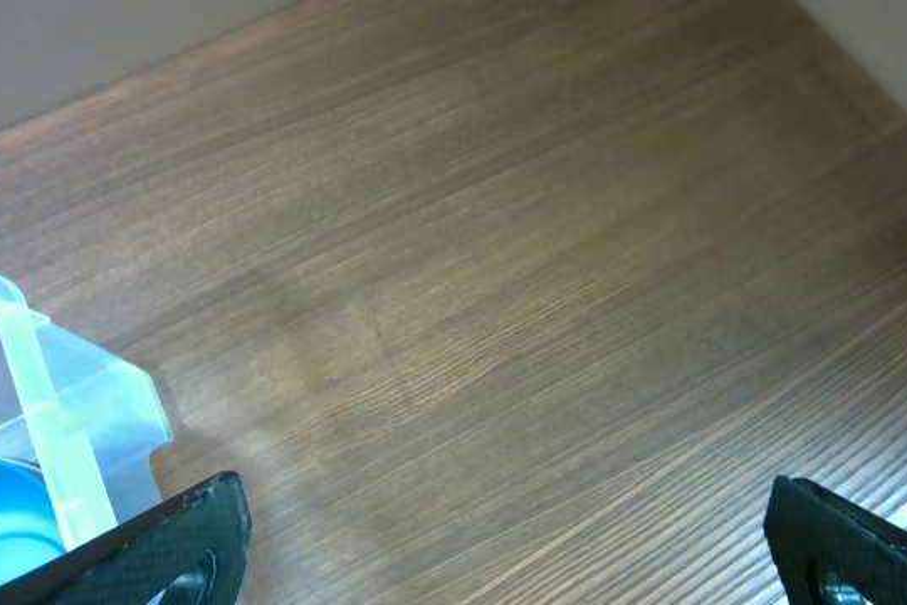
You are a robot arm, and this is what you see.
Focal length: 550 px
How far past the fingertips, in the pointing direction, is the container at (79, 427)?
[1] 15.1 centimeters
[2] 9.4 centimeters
1
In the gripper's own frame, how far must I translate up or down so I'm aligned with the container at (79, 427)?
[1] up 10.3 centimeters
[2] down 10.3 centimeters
2
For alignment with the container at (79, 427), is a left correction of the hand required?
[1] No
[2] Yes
2
